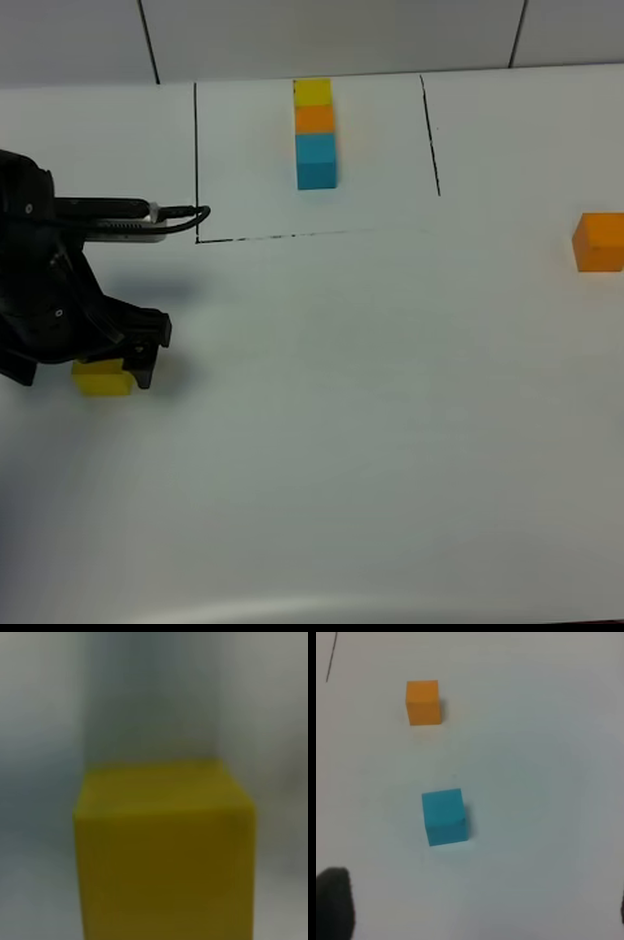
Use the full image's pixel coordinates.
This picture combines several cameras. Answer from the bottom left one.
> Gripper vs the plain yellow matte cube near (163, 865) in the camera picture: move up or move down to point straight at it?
up
